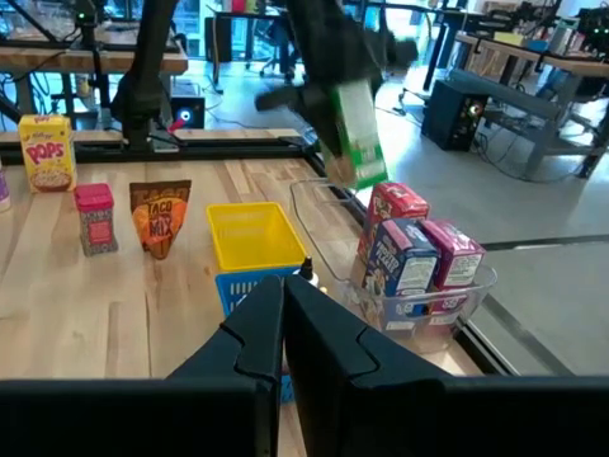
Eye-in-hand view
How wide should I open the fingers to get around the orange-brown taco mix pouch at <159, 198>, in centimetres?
6.7 centimetres
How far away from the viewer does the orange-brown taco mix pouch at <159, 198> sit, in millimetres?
545 millimetres
